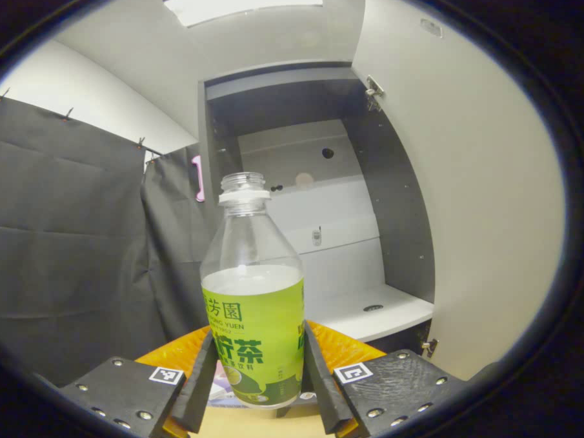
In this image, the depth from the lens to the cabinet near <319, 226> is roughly 621 millimetres.
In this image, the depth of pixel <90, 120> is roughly 867 millimetres.
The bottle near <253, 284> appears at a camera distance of 93 millimetres.
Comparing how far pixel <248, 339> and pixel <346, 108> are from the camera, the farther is pixel <346, 108>.
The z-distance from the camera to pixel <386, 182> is 494 millimetres.
